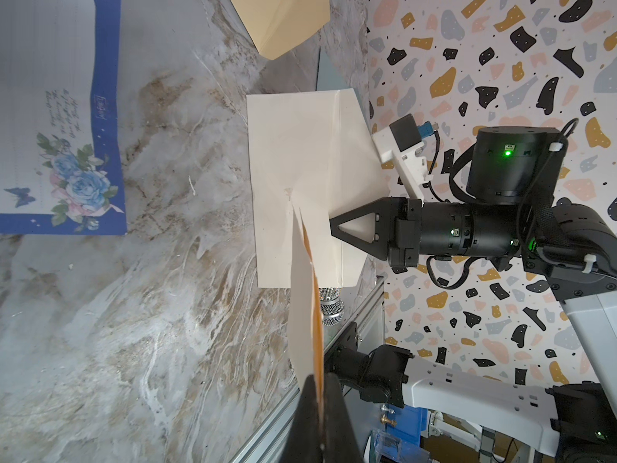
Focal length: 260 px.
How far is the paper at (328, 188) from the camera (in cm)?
31.0
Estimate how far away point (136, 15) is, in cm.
20.6
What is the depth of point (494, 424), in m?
0.369
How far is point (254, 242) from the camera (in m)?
0.327
